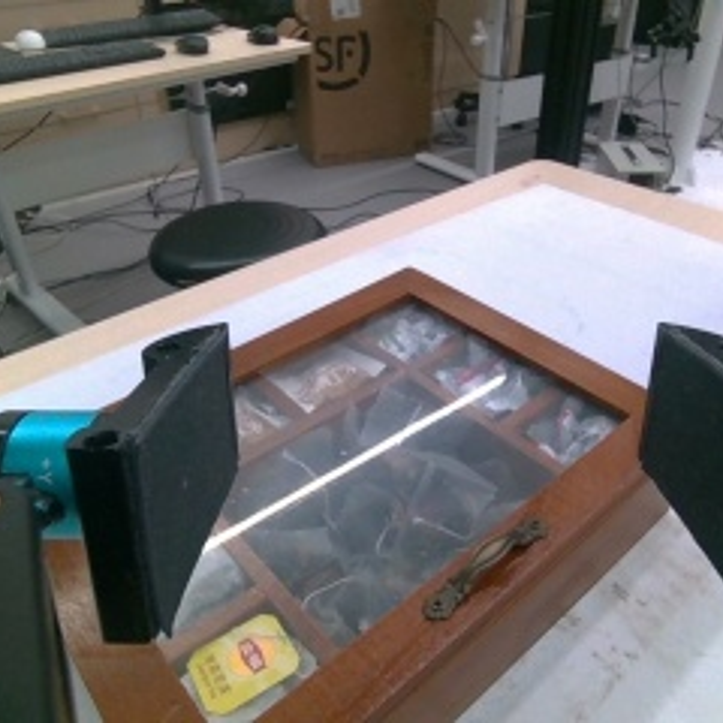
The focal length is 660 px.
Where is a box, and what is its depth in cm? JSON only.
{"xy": [363, 79], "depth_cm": 254.2}
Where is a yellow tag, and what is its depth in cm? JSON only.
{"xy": [248, 658], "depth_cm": 21.7}
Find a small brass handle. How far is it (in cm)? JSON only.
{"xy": [531, 531], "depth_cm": 24.9}
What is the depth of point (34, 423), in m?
0.082
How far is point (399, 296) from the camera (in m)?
0.392
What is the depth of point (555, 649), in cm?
27.3
